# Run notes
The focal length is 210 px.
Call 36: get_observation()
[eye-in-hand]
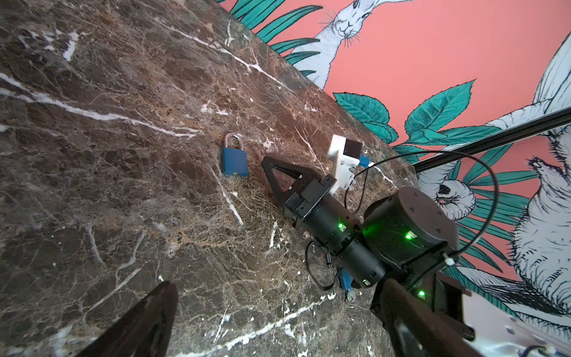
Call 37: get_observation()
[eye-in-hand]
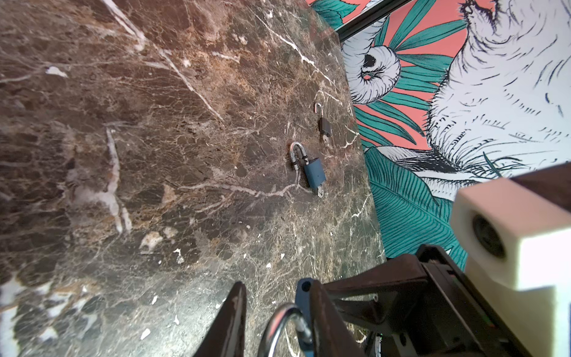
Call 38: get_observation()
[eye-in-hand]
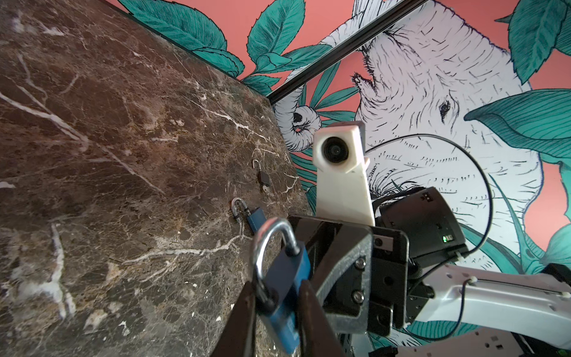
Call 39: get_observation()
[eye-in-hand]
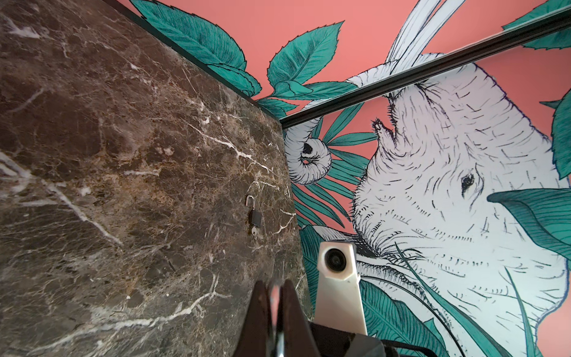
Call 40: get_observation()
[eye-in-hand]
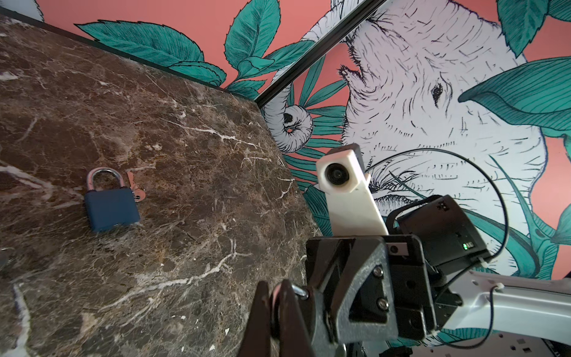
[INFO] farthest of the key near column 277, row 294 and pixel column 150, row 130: Pixel column 150, row 130.
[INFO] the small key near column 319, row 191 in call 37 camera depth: 36.9 centimeters.
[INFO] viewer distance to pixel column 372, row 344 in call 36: 38.3 centimeters.
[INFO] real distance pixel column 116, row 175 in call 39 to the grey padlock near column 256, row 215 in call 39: 27.0 centimeters.
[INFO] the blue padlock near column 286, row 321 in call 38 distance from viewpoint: 9.1 centimeters.
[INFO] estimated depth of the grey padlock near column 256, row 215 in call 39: 45.0 centimeters.
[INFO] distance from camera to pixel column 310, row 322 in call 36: 31.0 centimeters.
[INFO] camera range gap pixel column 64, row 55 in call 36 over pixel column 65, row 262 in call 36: 4.0 centimeters.
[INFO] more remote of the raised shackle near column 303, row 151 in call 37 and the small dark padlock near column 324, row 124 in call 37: The small dark padlock.
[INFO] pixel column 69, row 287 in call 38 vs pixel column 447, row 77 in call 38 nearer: Pixel column 69, row 287 in call 38.
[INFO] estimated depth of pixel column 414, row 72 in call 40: 61.3 centimeters.
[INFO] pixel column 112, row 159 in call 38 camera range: 22.5 centimeters.
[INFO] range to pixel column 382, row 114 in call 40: 66.0 centimeters.
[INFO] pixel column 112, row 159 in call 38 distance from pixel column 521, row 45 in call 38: 92.3 centimeters.
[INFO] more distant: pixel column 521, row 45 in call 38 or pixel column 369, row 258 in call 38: Pixel column 521, row 45 in call 38.
